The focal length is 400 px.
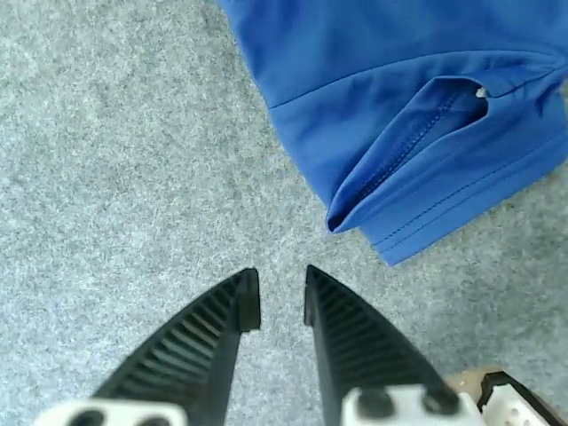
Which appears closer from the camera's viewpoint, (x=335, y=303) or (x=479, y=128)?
(x=335, y=303)

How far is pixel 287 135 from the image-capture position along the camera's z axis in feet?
0.68

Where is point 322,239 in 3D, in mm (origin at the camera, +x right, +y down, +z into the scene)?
(23, 15, 230)

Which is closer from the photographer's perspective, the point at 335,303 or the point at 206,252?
the point at 335,303

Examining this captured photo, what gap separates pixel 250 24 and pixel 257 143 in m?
0.06

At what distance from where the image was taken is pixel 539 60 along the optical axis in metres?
0.19

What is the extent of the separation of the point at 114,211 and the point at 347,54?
0.16 meters

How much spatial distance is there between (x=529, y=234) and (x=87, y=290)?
0.858 ft

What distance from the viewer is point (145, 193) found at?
0.23 m

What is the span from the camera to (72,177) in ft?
0.77

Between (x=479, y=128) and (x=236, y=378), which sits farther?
(x=236, y=378)

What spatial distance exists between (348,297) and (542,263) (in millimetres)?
164

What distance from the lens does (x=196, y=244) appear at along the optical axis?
23.8 centimetres

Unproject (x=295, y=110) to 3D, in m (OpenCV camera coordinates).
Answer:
(0.007, -0.052, 0.203)

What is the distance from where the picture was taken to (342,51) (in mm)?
194

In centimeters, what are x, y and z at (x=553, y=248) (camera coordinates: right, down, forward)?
(14.8, 1.9, 22.0)

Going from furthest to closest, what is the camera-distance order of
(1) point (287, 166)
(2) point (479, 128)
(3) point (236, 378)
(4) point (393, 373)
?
(3) point (236, 378) > (1) point (287, 166) > (2) point (479, 128) > (4) point (393, 373)

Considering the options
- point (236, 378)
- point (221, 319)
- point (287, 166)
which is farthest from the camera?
point (236, 378)

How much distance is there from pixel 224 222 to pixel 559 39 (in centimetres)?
19.3

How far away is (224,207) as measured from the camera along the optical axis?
231 mm

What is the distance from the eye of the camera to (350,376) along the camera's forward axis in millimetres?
85

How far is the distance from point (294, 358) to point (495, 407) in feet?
0.40

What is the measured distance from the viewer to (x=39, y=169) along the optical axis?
234 millimetres
